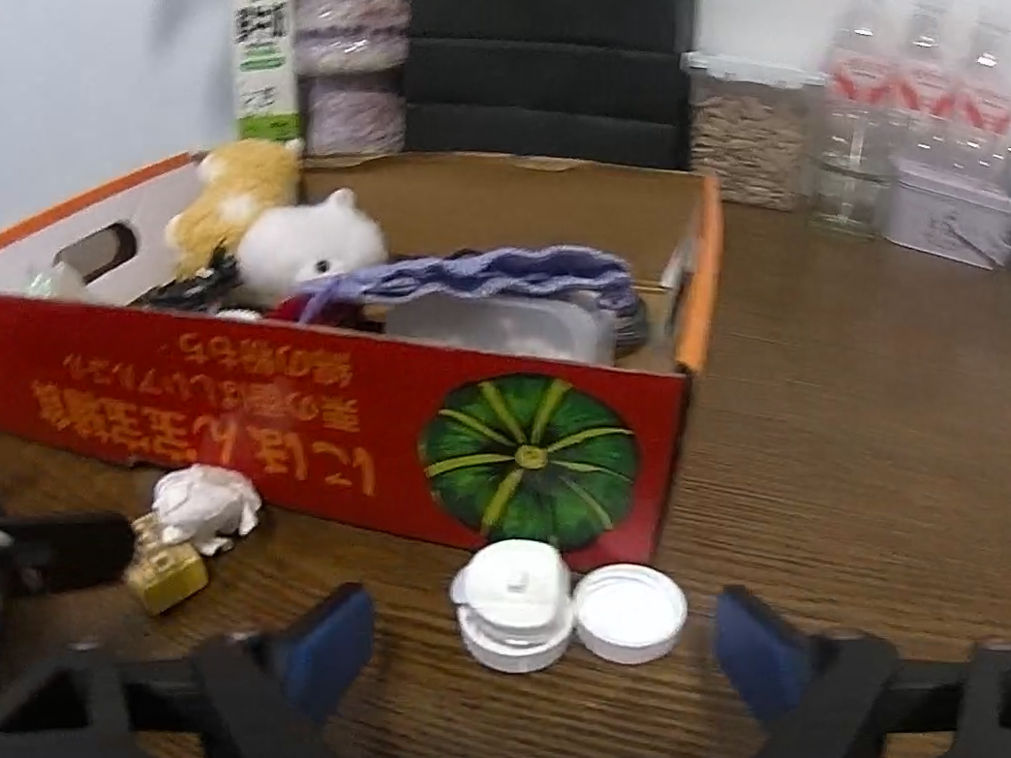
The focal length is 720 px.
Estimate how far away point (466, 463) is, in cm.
19.8
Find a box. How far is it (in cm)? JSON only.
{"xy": [941, 214], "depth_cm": 50.8}
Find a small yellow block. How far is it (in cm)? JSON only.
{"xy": [167, 572], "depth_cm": 18.7}
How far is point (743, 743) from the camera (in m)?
0.163
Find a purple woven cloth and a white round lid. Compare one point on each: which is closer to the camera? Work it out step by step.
Purple woven cloth: at (510, 270), depth ≈ 22.2 cm
White round lid: at (629, 612), depth ≈ 18.8 cm
Comparison: 18.8 < 22.2
Closer: white round lid
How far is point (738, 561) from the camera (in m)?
0.221
